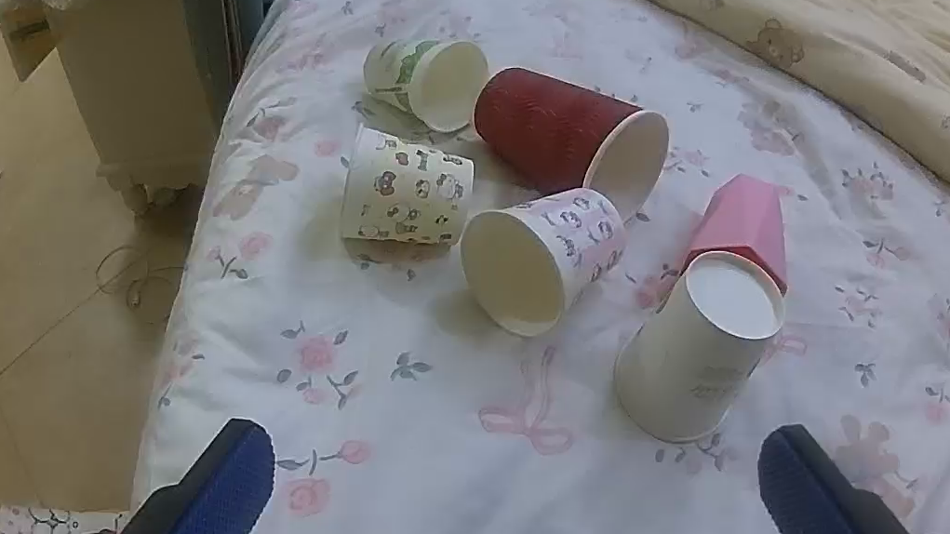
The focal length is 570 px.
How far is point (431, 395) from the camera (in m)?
0.278
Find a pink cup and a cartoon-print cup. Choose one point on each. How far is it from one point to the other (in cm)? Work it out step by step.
Pink cup: pixel (741, 222), depth ≈ 31.7 cm
Cartoon-print cup: pixel (534, 256), depth ≈ 28.1 cm
Difference in the image plane ≈ 12.4 cm
Depth difference = 31.7 − 28.1 = 3.6 cm
Distance = √(difference in the image plane² + depth difference²) = √(12.4² + 3.6²) = 12.9 cm
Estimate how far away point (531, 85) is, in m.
0.379
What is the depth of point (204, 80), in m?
0.534
